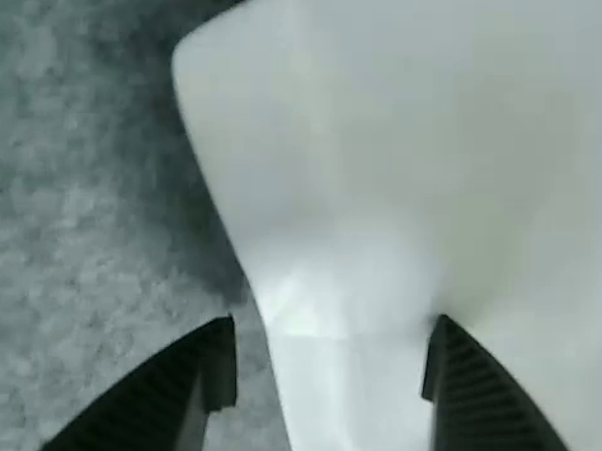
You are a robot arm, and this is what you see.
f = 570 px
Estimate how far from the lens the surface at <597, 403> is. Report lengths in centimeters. 16.4 cm
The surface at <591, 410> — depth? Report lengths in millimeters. 166 mm
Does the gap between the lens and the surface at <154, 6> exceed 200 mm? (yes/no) no
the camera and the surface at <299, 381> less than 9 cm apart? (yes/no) no
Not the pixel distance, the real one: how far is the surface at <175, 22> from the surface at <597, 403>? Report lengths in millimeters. 150 mm
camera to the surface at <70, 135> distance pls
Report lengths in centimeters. 10.2 cm
